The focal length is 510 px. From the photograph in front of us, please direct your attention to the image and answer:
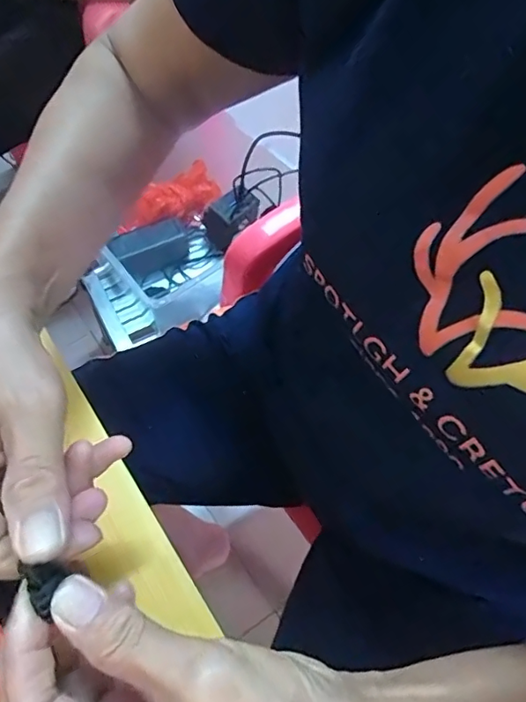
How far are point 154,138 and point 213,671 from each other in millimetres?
287

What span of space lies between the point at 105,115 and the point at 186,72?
5.5 centimetres

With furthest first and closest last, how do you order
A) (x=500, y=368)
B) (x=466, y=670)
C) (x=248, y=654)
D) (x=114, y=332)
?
(x=114, y=332), (x=466, y=670), (x=500, y=368), (x=248, y=654)

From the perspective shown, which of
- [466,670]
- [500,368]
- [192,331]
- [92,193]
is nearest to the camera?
[500,368]

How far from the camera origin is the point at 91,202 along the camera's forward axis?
0.29m

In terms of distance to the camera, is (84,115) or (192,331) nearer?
(84,115)

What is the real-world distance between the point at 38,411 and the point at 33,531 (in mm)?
46

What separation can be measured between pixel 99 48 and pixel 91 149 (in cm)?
7.4

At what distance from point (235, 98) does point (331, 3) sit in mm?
104

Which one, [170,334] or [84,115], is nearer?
[84,115]

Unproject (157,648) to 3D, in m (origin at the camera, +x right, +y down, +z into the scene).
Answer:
(-0.038, 0.104, 0.175)

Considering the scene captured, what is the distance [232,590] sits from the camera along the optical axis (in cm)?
76.5

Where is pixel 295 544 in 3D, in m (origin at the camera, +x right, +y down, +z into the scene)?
(0.045, 0.305, 0.823)

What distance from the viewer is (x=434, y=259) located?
0.711 feet

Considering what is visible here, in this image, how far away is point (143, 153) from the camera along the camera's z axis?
0.32 m

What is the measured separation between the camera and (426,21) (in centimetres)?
22.3

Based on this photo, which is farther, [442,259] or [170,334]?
[170,334]

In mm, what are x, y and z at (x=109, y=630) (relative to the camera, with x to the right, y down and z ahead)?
(-56, 101, 179)

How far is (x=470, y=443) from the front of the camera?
237 millimetres

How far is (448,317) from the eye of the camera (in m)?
0.22

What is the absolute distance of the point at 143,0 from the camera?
1.022 feet

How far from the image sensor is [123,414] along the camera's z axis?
43.8 centimetres

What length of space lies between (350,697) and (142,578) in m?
0.14
